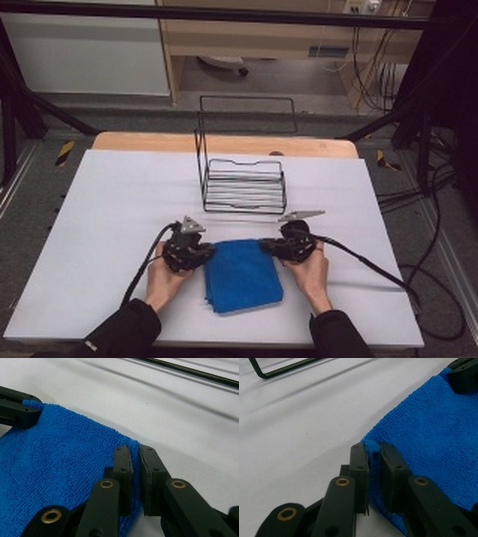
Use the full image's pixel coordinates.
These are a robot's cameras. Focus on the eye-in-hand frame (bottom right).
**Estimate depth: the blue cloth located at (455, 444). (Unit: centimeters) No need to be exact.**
11 cm

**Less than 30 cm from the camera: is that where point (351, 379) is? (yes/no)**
Yes

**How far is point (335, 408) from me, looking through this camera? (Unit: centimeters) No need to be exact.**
13 cm

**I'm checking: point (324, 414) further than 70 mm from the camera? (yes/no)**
Yes

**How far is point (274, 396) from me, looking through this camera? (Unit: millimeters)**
130 mm

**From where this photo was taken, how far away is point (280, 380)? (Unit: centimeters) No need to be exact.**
14 cm

